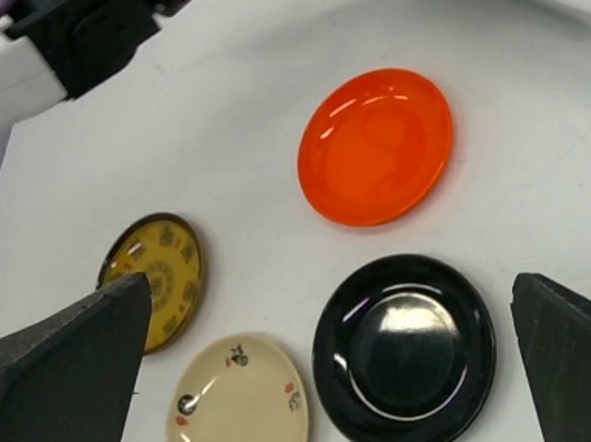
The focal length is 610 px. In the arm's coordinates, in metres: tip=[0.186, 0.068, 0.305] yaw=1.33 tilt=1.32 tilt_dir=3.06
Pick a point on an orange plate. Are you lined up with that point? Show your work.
Orange plate: at (375, 144)
Where the gripper would land if lowered straight down: (575, 401)
Gap right in the image ≈ -0.132 m
Gap up in the image ≈ 0.225 m
Image right, in the arm's axes = (cos(yaw), sin(yaw)) = (cos(1.33), sin(1.33)) = (0.238, 0.971)
Image up, in the arm's axes = (-sin(yaw), cos(yaw)) = (-0.971, 0.238)
Move = gap right × image right + gap up × image up = -0.132 × (0.238, 0.971) + 0.225 × (-0.971, 0.238) = (-0.250, -0.075) m
Target = tip + move = (0.186, 0.068) + (-0.250, -0.075) = (-0.064, -0.007) m
Length of the move = √((-0.250)² + (-0.075)²) = 0.261 m
Lined up (within 0.02 m)? 0.261 ≥ 0.02, so no
